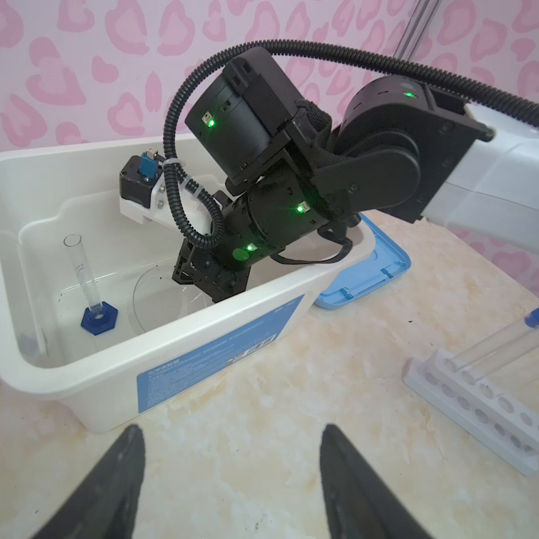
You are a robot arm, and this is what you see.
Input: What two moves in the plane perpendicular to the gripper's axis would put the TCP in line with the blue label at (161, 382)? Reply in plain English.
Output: The sideways and vertical offset from the gripper's axis to the blue label at (161, 382) is 58 mm left and 117 mm down.
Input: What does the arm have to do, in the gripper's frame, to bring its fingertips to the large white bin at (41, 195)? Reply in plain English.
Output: 190 mm left, 12 mm up and 251 mm forward, relative to the hand.
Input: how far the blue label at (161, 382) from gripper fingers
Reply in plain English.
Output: About 188 mm.
